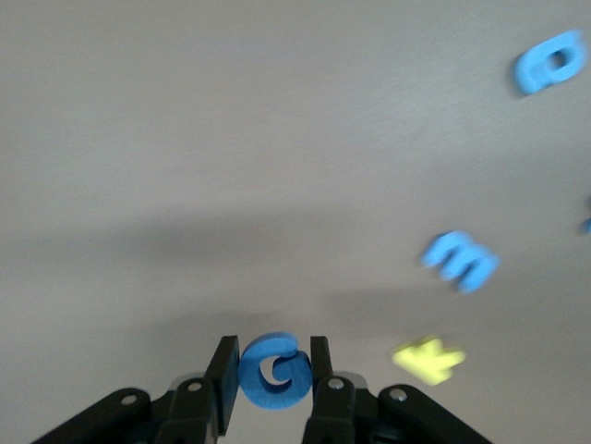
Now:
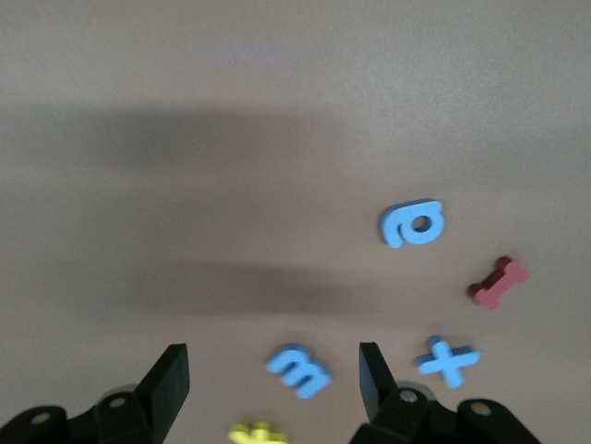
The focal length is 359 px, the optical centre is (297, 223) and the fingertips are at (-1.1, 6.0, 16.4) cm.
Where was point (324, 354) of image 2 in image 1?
[485, 232]
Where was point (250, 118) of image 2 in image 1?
out of view
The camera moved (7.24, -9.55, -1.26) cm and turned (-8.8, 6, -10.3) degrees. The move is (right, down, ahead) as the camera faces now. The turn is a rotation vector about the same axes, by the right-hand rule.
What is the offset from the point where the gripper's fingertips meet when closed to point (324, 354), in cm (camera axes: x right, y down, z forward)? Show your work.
Same point in image 1: (485, 232)
Lens distortion: small
Without the rotation = (485, 232) rotated by (8.8, -6, 10.3) degrees = (440, 207)
Parallax in y = 207 − 354 = -147 px
Pixels from centre = 207 − 223 = -16 px
Depth = (focal length × move down − pixels from centre × move ahead) ÷ parallax = (359 × (-9.55) − (-16) × (-1.26)) ÷ (-147) = (-3428.45 − 20.16) ÷ (-147) = -3448.61 ÷ (-147) = 23.5 cm
Right of the camera = (x − centre x) × depth ÷ focal length = (324 − 297) × 23.5 ÷ 359 = 1.8 cm
Down from the camera = (y − centre y) × depth ÷ focal length = (354 − 223) × 23.5 ÷ 359 = 8.6 cm
From the fingertips = (right, down, depth) − fingertips = (1.8, 8.6, 23.5) − (-1.1, 6.0, 16.4) = (2.9, 2.6, 7.1) cm
Would the fingertips close on that exact spot? no
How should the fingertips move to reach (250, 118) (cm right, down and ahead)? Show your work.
Same point in image 1: out of view, so can't triangulate
Depth ≈ 19.3 cm
Right of the camera = (x − centre x) × depth ÷ focal length = (250 − 297) × 19.3 ÷ 359 = -2.5 cm
Down from the camera = (y − centre y) × depth ÷ focal length = (118 − 223) × 19.3 ÷ 359 = -5.6 cm
From the fingertips = (right, down, depth) − fingertips = (-2.5, -5.6, 19.3) − (-1.1, 6.0, 16.4) = (-1.4, -11.6, 2.9) cm
Would the fingertips close on that exact spot? no
